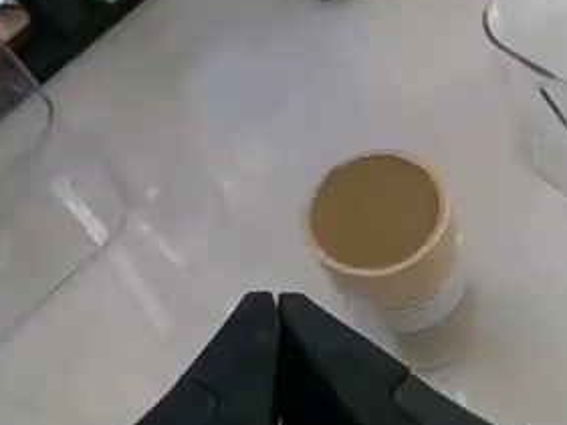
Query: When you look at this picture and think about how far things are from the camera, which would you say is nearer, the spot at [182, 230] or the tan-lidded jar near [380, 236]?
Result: The tan-lidded jar near [380, 236].
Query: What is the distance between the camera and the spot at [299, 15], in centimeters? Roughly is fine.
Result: 51 centimeters.
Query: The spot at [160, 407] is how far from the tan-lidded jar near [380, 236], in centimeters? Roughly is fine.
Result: 21 centimeters.
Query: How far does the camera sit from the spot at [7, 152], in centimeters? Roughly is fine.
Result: 55 centimeters.
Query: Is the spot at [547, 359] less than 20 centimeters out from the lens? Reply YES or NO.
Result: NO.
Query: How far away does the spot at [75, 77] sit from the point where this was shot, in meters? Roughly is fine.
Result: 0.57 meters.
